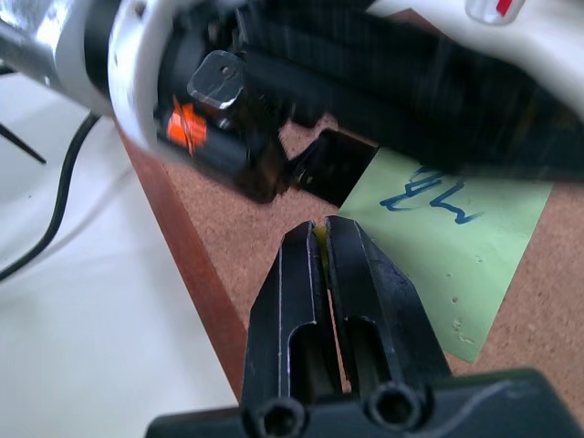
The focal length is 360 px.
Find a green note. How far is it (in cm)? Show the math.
Pixel: (438, 236)
Endpoints: (345, 200), (513, 275)
Apparent size = √((513 - 345)² + (275 - 200)²) = 184 px
Actual size ≈ 5.0 cm
Depth = focal length × actual size / apparent size = 360 × 5.0 / 184 = 9.8 cm
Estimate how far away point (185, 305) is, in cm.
20.3
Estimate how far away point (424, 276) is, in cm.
9.7
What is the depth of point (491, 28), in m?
0.371
